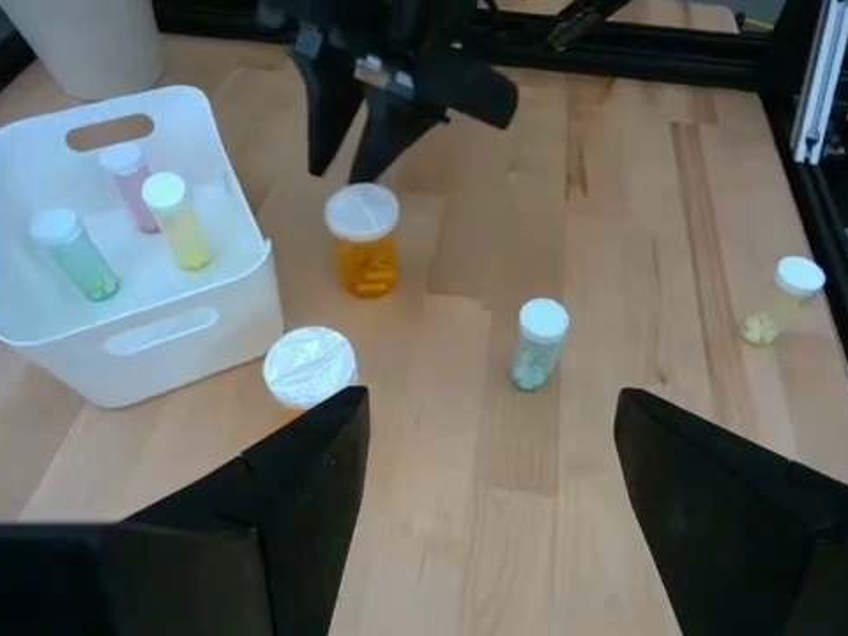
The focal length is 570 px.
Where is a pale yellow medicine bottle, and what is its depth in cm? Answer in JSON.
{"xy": [801, 280], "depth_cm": 33.3}
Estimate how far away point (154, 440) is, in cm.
32.8
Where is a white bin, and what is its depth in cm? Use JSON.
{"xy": [184, 324], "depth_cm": 30.6}
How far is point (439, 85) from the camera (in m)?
0.307
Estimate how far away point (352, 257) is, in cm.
36.4
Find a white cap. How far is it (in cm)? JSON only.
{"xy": [361, 209], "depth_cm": 35.7}
